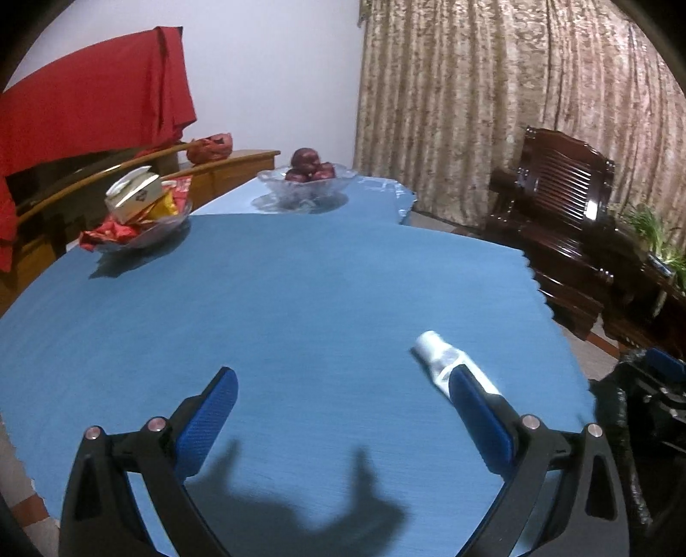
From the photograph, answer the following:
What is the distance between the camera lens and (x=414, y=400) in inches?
8.73

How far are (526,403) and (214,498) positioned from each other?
30.6 cm

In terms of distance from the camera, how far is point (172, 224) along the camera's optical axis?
44.1 cm

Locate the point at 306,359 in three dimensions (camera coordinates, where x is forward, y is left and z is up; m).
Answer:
(0.261, 0.038, -0.083)

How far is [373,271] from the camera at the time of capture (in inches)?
15.87

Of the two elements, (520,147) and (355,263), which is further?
(520,147)

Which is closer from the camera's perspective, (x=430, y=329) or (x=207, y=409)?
(x=207, y=409)

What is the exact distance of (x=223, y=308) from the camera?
1.055ft

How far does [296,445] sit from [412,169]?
2.313 meters

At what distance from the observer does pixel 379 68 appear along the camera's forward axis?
1840mm

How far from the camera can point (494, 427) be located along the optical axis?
66mm

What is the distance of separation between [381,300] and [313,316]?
9.5cm

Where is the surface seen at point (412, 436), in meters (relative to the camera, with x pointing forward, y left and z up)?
(0.191, -0.060, -0.134)

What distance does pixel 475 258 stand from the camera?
447 millimetres

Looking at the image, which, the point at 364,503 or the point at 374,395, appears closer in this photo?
the point at 364,503

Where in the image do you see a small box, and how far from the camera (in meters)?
[137,206], 0.393 meters

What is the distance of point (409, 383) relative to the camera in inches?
9.41

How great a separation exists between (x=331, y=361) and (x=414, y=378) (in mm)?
86
